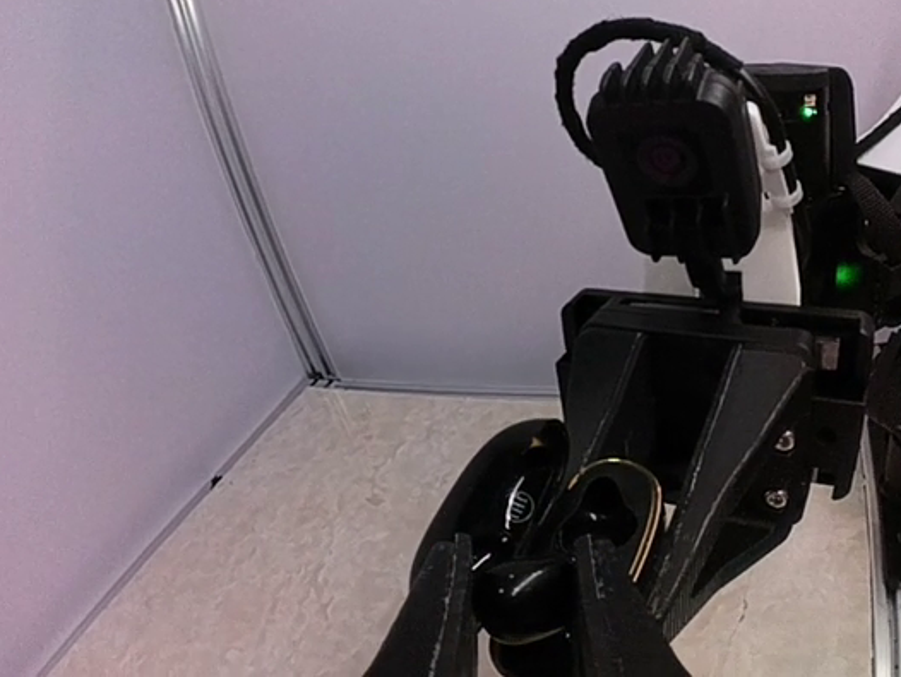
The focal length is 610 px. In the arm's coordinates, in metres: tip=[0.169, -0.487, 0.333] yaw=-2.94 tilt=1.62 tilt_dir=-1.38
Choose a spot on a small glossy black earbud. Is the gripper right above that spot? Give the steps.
Small glossy black earbud: at (533, 602)
Where the gripper would land: (521, 566)
Gap right in the image ≈ 0.002 m
Gap up in the image ≈ -0.009 m
Image right, in the arm's axes = (cos(yaw), sin(yaw)) = (cos(-2.94), sin(-2.94)) = (-0.980, -0.200)
Image up, in the arm's axes = (-sin(yaw), cos(yaw)) = (0.200, -0.980)
Move = gap right * image right + gap up * image up = 0.002 * (-0.980, -0.200) + (-0.009) * (0.200, -0.980) = (-0.004, 0.008) m
Target = tip + move = (0.169, -0.487) + (-0.004, 0.008) = (0.165, -0.479) m
Distance to move = sqrt((-0.004)^2 + 0.008^2) = 0.009 m
Lined up (within 0.02 m)? 0.009 < 0.02, so yes
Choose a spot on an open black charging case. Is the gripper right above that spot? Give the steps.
Open black charging case: at (641, 515)
Where the gripper would land: (521, 566)
Gap right in the image ≈ 0.022 m
Gap up in the image ≈ 0.019 m
Image right, in the arm's axes = (cos(yaw), sin(yaw)) = (cos(-2.94), sin(-2.94)) = (-0.980, -0.200)
Image up, in the arm's axes = (-sin(yaw), cos(yaw)) = (0.200, -0.980)
Move = gap right * image right + gap up * image up = 0.022 * (-0.980, -0.200) + 0.019 * (0.200, -0.980) = (-0.018, -0.023) m
Target = tip + move = (0.169, -0.487) + (-0.018, -0.023) = (0.151, -0.510) m
Distance to move = sqrt((-0.018)^2 + (-0.023)^2) = 0.029 m
Lined up (within 0.02 m)? 0.029 >= 0.02, so no
